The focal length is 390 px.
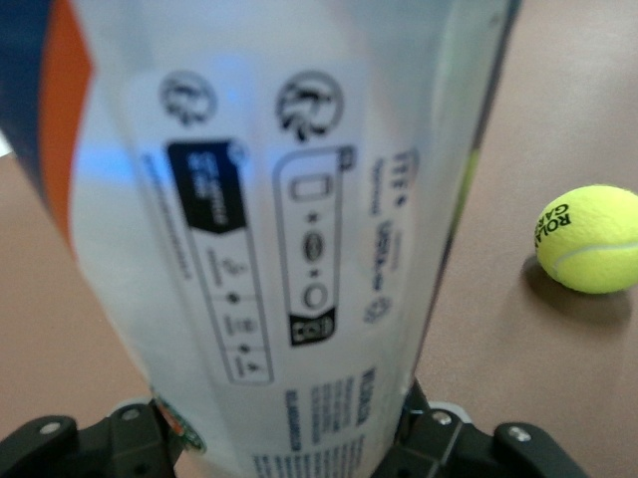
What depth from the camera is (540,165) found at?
0.372 m

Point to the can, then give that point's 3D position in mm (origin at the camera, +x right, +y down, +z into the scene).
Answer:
(289,249), at (-5, 1, 54)

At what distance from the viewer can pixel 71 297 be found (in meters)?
0.262

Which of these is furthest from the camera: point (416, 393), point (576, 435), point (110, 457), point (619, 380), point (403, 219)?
point (619, 380)

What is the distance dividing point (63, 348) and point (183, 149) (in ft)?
0.812

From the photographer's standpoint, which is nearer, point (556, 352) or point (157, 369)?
point (157, 369)

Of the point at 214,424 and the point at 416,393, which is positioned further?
the point at 416,393

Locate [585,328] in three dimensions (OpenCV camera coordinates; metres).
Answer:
(0.165, 0.053, 0.240)

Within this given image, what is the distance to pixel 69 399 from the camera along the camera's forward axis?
0.211 metres

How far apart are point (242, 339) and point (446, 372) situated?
7.47 inches

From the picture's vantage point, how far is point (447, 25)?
0.157 ft

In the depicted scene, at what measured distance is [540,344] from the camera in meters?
0.233

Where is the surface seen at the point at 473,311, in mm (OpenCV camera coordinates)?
(99, 44, 252)

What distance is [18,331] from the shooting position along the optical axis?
0.243 metres

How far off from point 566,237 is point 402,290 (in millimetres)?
214

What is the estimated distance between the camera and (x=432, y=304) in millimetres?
237

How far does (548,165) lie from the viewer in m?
0.372
